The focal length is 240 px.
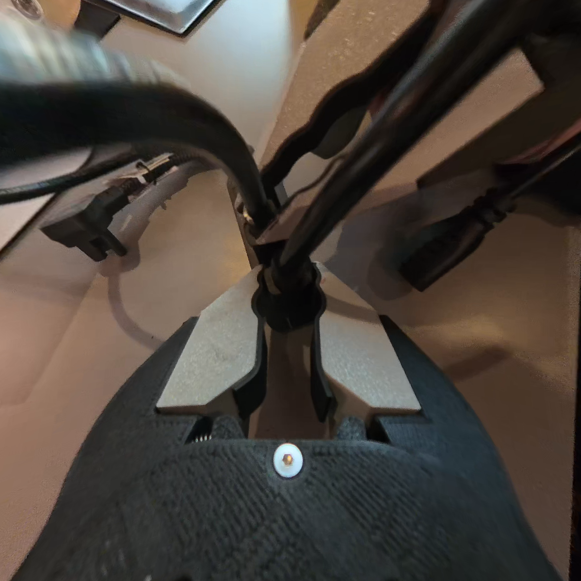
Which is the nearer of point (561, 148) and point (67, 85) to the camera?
point (67, 85)

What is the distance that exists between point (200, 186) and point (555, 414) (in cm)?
29.4

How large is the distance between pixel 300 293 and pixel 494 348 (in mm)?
137

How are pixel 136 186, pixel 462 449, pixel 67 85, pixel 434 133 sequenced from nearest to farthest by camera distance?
pixel 67 85, pixel 462 449, pixel 434 133, pixel 136 186

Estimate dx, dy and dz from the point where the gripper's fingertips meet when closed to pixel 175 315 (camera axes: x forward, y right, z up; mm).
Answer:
(26, -84, -33)

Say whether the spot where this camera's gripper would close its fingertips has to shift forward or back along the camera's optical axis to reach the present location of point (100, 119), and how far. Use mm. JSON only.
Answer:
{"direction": "back", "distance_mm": 117}

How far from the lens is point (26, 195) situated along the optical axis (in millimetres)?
184

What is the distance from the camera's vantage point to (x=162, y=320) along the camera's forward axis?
17.9 centimetres

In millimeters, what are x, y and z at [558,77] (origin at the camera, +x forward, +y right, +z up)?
(71, 78, 62)

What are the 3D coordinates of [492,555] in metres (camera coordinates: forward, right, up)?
(0.039, 0.032, -0.042)

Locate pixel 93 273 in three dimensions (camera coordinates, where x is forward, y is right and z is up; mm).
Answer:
(192, -156, 14)

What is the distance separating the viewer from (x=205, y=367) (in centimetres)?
7.4

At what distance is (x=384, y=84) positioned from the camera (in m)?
0.093

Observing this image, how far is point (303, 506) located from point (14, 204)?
313 millimetres

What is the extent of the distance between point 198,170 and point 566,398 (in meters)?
0.307

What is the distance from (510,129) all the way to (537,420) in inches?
6.56

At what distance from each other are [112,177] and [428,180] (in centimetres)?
24.7

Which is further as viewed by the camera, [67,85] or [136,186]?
[136,186]

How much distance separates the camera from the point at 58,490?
153 mm

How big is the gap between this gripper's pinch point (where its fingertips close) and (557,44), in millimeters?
126

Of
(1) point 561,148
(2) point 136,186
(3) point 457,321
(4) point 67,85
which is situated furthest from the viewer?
(2) point 136,186

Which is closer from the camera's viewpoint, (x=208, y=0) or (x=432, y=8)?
(x=432, y=8)

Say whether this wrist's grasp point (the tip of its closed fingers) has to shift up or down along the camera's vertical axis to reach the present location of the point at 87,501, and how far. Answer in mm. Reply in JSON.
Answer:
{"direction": "down", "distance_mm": 55}

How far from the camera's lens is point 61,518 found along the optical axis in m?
0.045

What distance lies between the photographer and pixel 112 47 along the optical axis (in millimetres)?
262

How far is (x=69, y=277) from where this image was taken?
0.192 m

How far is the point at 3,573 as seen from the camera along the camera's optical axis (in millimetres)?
143
